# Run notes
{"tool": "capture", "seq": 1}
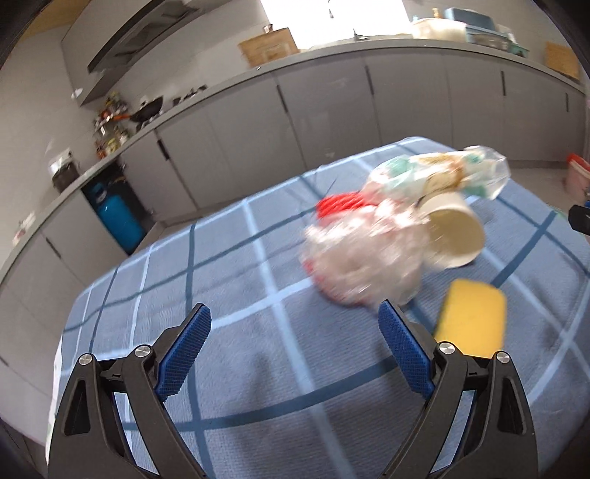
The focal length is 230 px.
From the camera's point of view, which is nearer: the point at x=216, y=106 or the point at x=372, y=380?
the point at x=372, y=380
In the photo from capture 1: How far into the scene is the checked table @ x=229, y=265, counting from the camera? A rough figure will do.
11 inches
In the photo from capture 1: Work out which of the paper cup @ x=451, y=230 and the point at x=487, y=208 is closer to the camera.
the paper cup @ x=451, y=230
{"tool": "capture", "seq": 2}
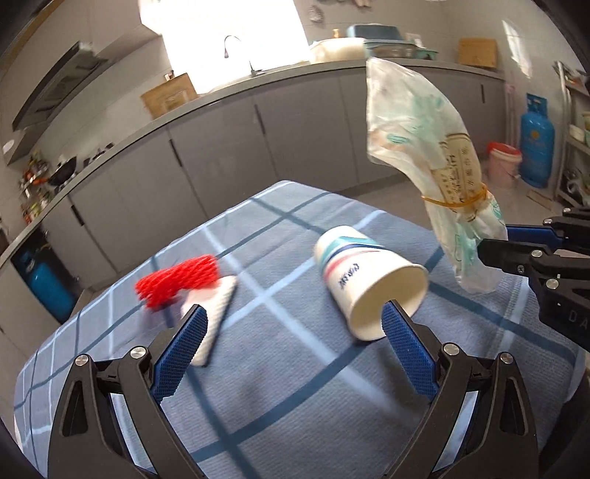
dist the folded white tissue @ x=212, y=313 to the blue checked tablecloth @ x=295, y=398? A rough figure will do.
4 inches
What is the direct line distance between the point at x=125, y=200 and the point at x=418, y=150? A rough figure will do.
53 inches
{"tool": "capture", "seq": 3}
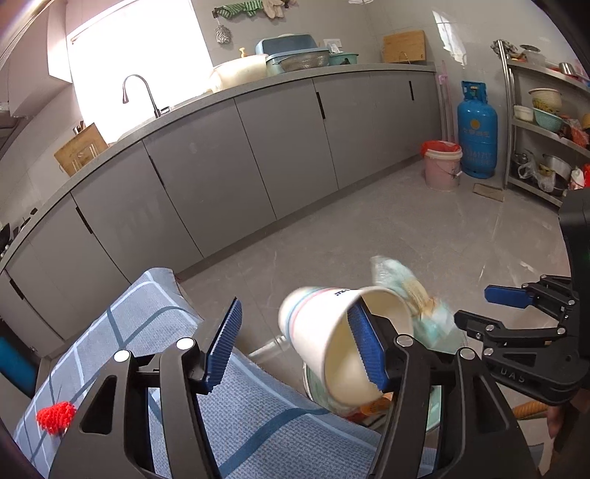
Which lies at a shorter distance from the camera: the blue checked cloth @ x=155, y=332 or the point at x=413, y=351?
the point at x=413, y=351
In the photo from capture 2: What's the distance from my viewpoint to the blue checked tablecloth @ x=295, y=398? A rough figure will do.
5 inches
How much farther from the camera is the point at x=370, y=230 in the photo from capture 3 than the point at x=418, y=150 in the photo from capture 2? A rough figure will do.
37 inches
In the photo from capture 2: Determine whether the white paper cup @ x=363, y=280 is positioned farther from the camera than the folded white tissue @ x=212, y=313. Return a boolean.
false
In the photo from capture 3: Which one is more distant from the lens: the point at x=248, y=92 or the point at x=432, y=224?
the point at x=432, y=224
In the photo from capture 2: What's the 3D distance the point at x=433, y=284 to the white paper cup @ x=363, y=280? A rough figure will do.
4 inches
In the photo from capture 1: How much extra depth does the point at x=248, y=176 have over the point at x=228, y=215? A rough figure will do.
36 inches
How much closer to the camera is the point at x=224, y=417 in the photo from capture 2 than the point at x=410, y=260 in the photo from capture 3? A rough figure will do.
28 inches
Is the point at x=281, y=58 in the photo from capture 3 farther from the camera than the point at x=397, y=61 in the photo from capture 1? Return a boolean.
true
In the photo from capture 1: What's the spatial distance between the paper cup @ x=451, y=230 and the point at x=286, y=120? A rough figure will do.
42 inches
